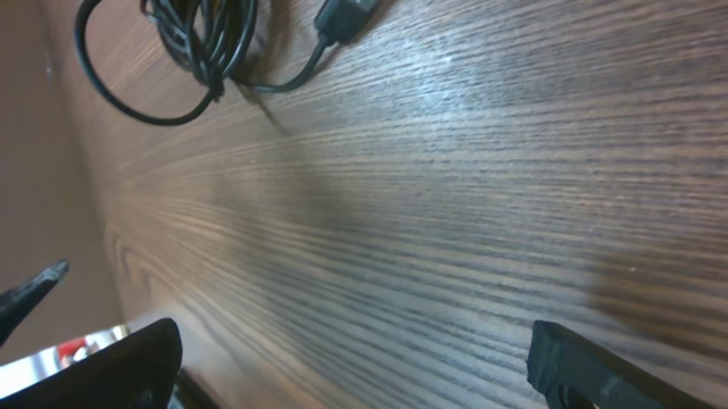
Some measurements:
what is distance of the spot at [25, 198] to the camera
I need it in cm. Round it. Say it as you would aloud. -> sixty-six centimetres
Which lies at the greater depth: the spot at [58, 291] or the spot at [209, 166]? -> the spot at [58, 291]
depth of the spot at [306, 33]
I need it in cm. Round it. Say it as you would aloud. -> sixteen centimetres
What is the distance between the camera and the spot at [452, 189]? I need it in cm. Round it. Say it as you would aloud. -> thirteen centimetres
Using depth, how far is the spot at [565, 299] from the spot at [209, 166]? I need it in cm. Round it. Say it as you would aloud. -> twenty-four centimetres
